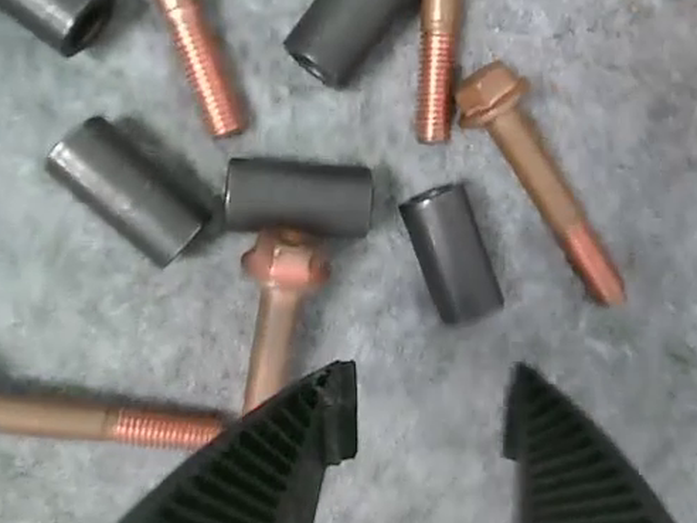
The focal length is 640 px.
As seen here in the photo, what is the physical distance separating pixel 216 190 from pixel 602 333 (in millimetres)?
118

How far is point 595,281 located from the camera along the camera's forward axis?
175mm

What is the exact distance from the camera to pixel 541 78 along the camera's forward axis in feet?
0.563

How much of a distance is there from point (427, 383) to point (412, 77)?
0.085 metres

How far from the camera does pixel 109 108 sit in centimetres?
16.0

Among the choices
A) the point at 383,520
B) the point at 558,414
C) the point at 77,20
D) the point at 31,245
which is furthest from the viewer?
the point at 383,520

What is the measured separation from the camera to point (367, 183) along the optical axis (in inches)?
6.20

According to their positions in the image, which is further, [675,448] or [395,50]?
[675,448]

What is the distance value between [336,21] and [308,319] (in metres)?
0.076

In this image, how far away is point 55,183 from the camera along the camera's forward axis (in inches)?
6.35

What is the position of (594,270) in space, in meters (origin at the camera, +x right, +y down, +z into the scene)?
(0.069, 0.002, 0.173)

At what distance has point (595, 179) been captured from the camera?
7.00 inches

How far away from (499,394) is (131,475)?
104 millimetres

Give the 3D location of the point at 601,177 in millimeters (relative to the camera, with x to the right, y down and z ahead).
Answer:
(72, -24, 178)

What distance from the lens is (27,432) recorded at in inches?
6.36

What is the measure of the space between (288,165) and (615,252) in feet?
0.322

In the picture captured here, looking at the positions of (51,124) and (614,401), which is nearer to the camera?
(51,124)

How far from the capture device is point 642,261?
183mm

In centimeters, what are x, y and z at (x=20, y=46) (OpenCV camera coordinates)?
(-7.5, -5.0, 15.6)

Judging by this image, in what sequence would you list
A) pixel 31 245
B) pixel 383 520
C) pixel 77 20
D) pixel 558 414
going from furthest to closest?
pixel 383 520 → pixel 31 245 → pixel 77 20 → pixel 558 414

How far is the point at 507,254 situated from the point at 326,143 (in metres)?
0.059

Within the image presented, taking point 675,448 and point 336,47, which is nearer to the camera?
point 336,47

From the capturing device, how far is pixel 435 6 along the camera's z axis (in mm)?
156
